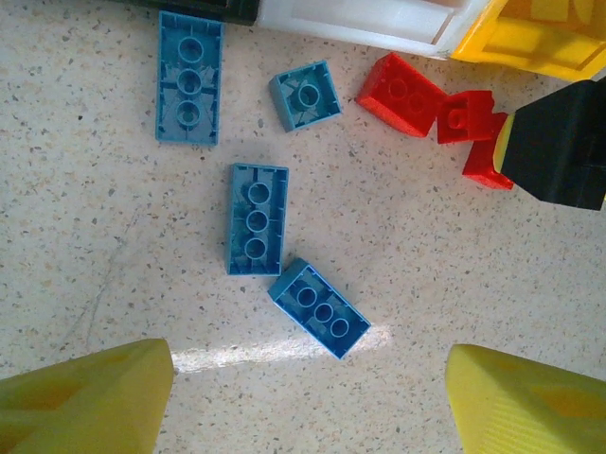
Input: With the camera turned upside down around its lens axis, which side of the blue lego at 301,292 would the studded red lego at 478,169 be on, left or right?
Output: left
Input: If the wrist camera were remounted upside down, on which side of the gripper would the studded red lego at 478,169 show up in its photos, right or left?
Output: left
